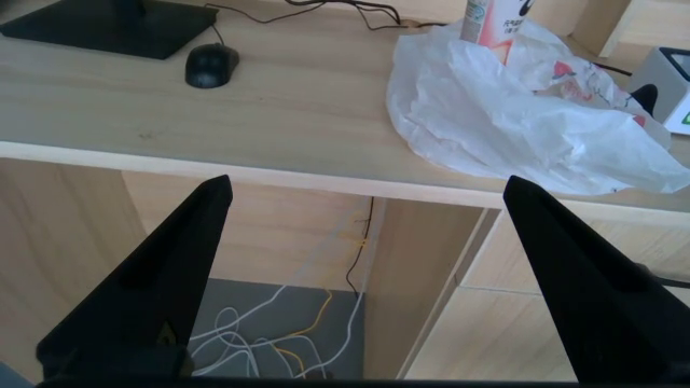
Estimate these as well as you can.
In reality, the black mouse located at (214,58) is 2.2 inches wide.
